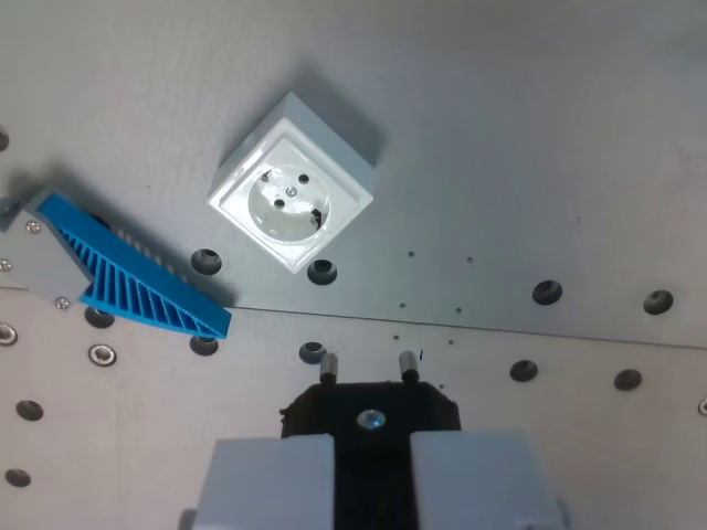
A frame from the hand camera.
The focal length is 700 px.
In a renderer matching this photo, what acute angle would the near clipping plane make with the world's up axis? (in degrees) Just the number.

61

